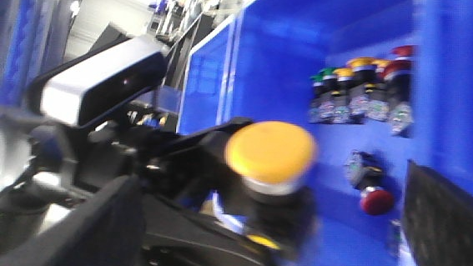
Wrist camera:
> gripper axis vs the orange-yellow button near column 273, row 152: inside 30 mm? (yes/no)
yes
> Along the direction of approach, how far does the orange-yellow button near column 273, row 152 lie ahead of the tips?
roughly 61 mm
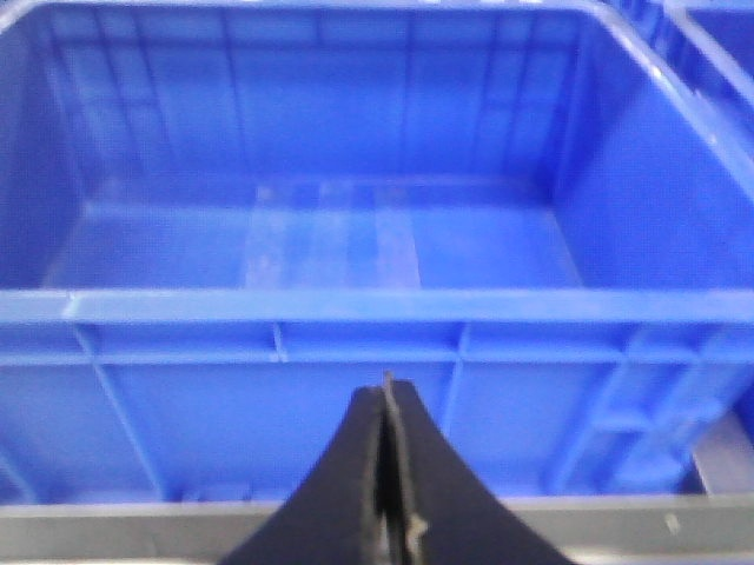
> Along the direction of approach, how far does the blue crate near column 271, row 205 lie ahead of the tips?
roughly 391 mm
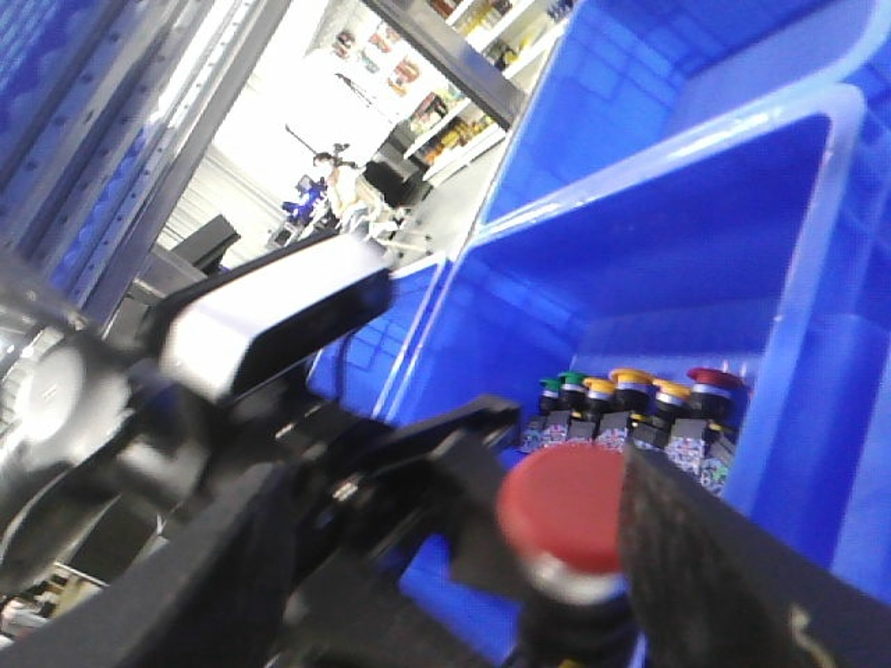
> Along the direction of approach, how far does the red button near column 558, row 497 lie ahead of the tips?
roughly 32 mm
